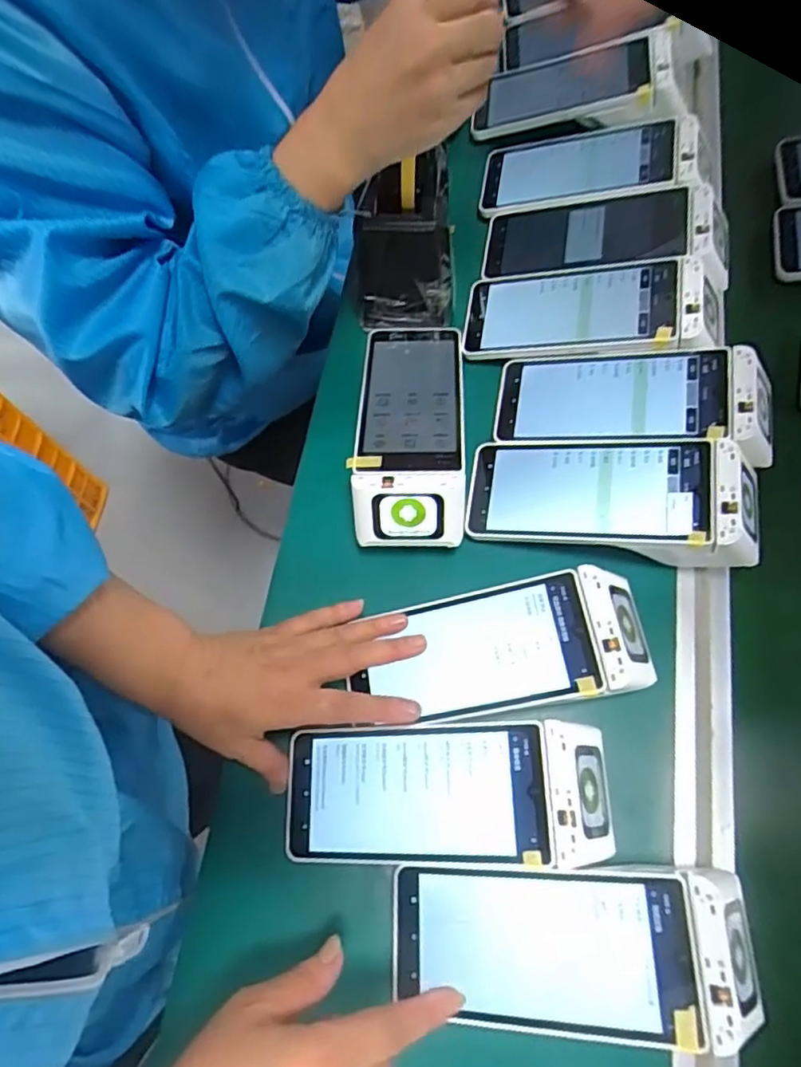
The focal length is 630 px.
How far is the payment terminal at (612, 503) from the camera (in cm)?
45.3
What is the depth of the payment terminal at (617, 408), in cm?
47.2
